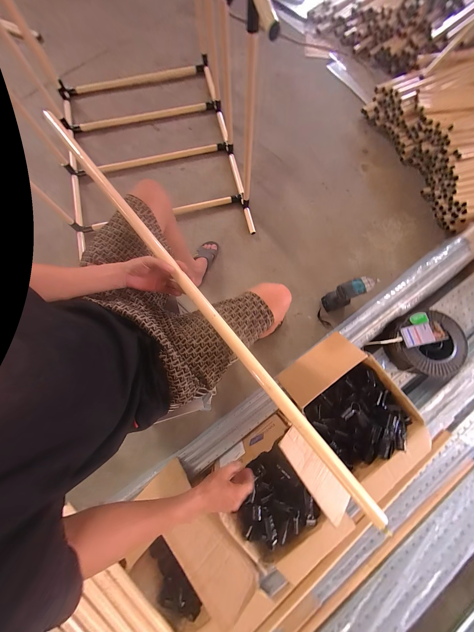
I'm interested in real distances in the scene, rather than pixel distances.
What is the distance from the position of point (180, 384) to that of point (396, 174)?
1535 mm

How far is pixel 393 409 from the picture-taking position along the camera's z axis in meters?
0.714

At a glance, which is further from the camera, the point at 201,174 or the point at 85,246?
the point at 201,174

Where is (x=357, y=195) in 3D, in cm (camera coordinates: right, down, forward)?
(66.6, -66.6, 116.3)

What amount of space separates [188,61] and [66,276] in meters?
1.616

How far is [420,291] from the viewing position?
859 millimetres

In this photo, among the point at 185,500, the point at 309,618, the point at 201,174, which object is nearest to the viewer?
the point at 185,500

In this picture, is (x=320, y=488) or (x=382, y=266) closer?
(x=320, y=488)

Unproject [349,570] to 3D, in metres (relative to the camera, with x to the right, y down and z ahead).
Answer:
(0.383, 0.868, 0.721)

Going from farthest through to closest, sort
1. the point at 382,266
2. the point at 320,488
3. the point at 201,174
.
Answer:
the point at 201,174 → the point at 382,266 → the point at 320,488

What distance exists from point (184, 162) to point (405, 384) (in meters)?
1.501

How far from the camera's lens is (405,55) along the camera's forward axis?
1211 millimetres

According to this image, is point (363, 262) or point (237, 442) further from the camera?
point (363, 262)

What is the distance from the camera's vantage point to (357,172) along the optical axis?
118.5 cm

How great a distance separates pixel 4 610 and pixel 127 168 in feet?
4.924

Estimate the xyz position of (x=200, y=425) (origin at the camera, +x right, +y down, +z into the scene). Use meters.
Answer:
(-0.158, 0.478, 0.921)

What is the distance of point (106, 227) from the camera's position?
51.3 cm

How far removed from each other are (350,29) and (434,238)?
141.1 centimetres

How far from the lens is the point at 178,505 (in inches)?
15.56

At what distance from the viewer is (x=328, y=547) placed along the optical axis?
680mm

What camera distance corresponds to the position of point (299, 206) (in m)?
1.140

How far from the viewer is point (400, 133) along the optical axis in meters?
1.151

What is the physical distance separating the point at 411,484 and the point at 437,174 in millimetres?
1384
